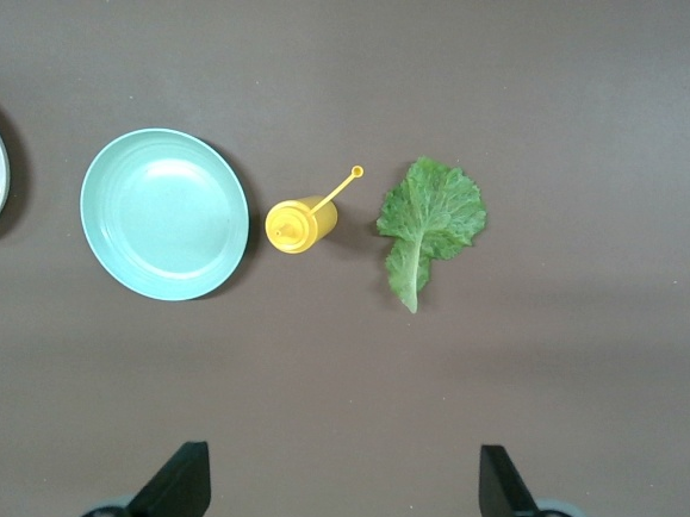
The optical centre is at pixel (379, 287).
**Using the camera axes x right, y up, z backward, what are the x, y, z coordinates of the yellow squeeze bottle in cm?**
(-7.0, 5.6, -39.9)

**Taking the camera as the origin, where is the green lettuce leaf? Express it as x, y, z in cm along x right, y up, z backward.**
(6.1, 8.3, -52.5)

